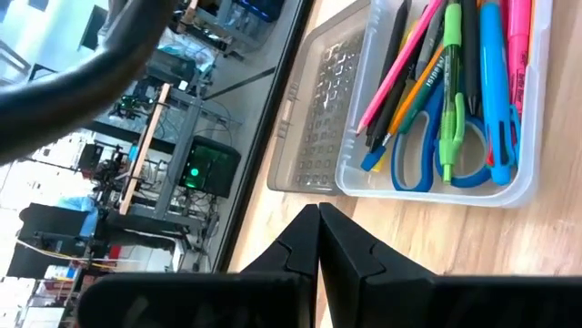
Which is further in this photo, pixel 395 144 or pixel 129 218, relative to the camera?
pixel 129 218

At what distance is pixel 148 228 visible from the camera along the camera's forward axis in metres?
3.092

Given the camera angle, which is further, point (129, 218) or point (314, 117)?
point (129, 218)

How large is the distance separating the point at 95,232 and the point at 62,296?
726mm

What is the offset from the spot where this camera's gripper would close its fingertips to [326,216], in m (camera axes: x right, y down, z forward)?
(0.000, -0.004, -0.018)

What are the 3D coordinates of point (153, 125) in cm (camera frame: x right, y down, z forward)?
(-130.6, -39.2, 274.1)

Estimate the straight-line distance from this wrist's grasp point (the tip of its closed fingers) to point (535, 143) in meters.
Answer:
0.118

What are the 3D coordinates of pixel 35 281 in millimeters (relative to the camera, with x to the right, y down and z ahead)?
(-2491, 1105, 2816)

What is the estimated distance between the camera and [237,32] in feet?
10.867

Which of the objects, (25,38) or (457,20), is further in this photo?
(25,38)

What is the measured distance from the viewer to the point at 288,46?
1.581ft

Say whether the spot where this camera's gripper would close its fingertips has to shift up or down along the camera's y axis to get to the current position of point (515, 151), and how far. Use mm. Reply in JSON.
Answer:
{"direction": "up", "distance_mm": 27}

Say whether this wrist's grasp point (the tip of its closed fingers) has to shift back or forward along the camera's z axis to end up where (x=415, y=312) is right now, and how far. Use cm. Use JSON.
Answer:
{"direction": "back", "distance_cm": 7.1}

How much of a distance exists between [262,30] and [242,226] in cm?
346.6

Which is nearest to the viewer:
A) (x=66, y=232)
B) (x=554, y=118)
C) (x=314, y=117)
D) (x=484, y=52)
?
(x=554, y=118)

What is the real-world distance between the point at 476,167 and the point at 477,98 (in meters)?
0.043

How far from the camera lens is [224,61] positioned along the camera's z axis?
14.652 feet

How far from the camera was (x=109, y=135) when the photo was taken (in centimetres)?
329.2

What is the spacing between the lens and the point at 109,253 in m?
2.982

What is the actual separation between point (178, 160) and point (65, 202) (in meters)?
1.291

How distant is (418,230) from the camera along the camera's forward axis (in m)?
0.212

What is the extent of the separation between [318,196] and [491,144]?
184 mm

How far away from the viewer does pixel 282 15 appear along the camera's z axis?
3.128 meters

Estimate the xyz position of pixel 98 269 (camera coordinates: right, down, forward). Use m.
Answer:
(-1.915, 1.003, 2.874)

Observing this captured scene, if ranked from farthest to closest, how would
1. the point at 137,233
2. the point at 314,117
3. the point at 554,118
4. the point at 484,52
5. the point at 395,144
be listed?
1. the point at 137,233
2. the point at 314,117
3. the point at 395,144
4. the point at 484,52
5. the point at 554,118

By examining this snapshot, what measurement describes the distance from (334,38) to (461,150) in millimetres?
247

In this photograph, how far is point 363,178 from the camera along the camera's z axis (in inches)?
9.63
